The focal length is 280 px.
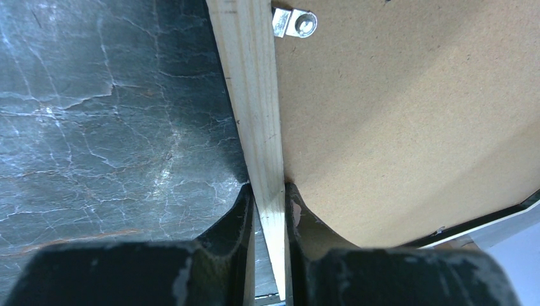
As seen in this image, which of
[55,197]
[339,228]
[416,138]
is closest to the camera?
[55,197]

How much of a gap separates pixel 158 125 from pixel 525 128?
9.85 inches

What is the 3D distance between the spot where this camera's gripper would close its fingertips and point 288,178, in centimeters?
1.5

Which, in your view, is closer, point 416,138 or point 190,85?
point 190,85

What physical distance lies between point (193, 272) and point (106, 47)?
7.3 centimetres

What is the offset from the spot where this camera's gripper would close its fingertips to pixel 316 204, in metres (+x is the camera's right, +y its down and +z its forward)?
(0.032, 0.017, 0.046)

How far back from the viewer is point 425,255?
3.3cm

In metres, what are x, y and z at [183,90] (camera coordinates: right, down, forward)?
(-0.032, -0.022, 0.097)

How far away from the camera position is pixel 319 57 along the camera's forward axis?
0.342ft

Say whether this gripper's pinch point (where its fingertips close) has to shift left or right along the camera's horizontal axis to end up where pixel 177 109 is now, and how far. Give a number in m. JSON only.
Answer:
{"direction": "left", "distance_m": 0.034}

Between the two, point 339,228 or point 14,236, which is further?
point 339,228

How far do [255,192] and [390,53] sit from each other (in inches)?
3.49

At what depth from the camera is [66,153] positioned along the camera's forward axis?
0.335 feet

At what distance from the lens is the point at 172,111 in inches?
4.02

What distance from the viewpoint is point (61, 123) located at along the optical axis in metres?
0.093

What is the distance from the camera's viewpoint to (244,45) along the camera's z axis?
8.9 cm

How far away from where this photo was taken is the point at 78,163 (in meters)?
0.107

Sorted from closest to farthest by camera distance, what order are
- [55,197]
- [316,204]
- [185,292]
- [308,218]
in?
[185,292], [308,218], [55,197], [316,204]

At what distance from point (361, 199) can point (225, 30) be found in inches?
6.70

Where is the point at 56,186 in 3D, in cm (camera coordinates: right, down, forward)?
(-9.0, 1.3, 11.2)

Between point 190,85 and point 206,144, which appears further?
point 206,144

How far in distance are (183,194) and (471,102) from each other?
170mm

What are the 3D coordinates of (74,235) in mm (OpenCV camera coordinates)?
(-103, 42, 140)

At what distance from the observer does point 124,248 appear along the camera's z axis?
34 millimetres

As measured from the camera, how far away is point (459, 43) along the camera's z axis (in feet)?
0.394

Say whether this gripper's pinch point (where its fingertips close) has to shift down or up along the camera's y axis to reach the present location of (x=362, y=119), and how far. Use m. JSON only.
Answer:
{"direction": "up", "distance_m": 0.036}

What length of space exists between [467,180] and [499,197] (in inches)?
4.75
